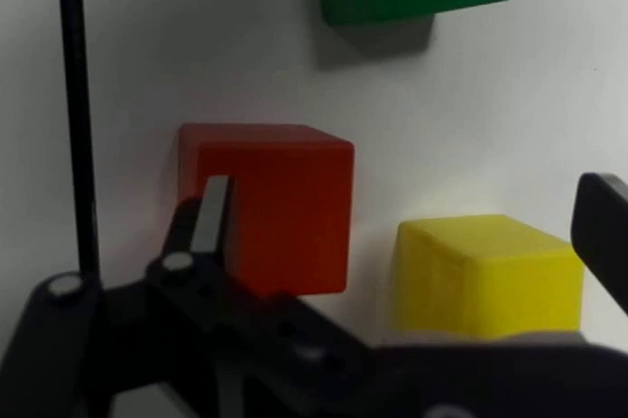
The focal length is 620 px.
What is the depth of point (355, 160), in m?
0.247
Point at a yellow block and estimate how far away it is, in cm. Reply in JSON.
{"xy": [488, 275], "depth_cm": 20.9}
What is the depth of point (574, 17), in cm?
26.6
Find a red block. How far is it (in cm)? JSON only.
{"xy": [287, 162], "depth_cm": 18.4}
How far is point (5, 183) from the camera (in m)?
0.213
